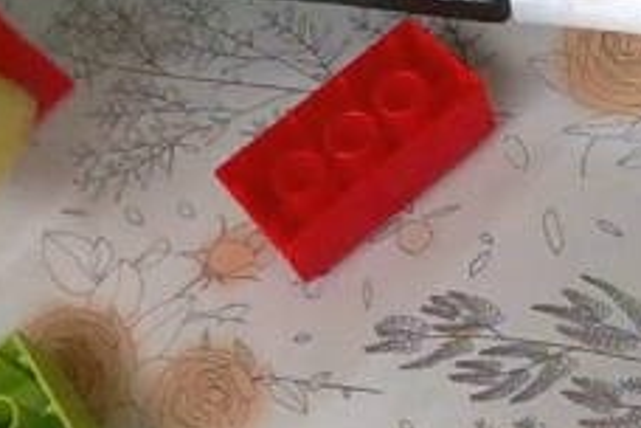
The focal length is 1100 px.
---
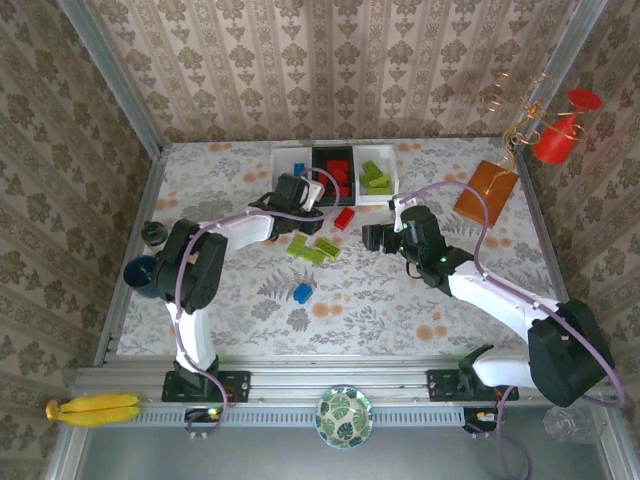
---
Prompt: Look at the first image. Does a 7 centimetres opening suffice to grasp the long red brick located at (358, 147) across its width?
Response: Yes.

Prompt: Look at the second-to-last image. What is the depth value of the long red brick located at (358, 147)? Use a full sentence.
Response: The estimated depth of the long red brick located at (358, 147) from the camera is 27.1 centimetres.

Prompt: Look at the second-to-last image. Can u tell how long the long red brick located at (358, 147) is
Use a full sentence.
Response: From one end to the other, the long red brick located at (358, 147) is roughly 6.4 centimetres.

